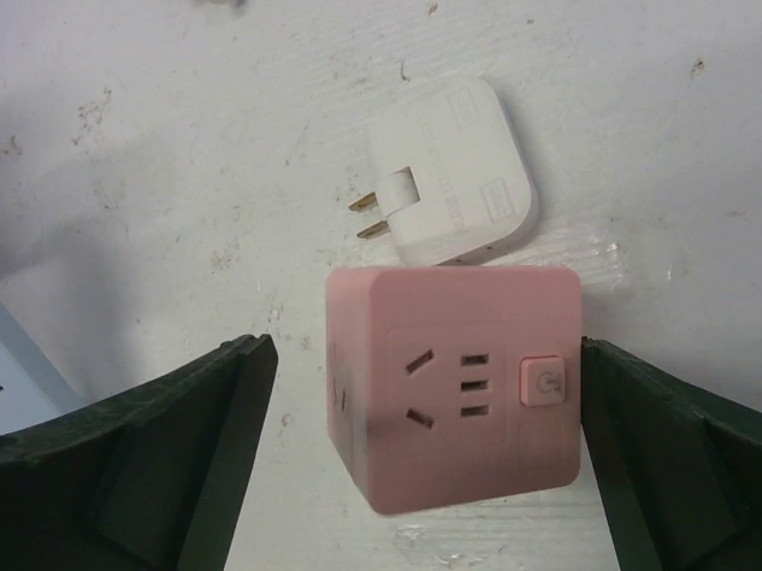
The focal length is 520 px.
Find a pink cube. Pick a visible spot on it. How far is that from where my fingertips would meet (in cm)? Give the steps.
Where the fingertips would meet: pixel (420, 345), depth ≈ 14.9 cm
Pink cube: pixel (455, 392), depth ≈ 12.4 cm
Ahead = object depth − fingertip depth = 12.4 − 14.9 = -2.5 cm
Right of the fingertips ≈ 0.9 cm
Down from the fingertips ≈ 0.8 cm
Total distance = √(ahead² + right² + down²) = √((-2.5)² + 0.9² + 0.8²) = 2.8 cm
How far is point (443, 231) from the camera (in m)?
0.19
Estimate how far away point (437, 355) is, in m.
0.12
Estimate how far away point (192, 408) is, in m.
0.10
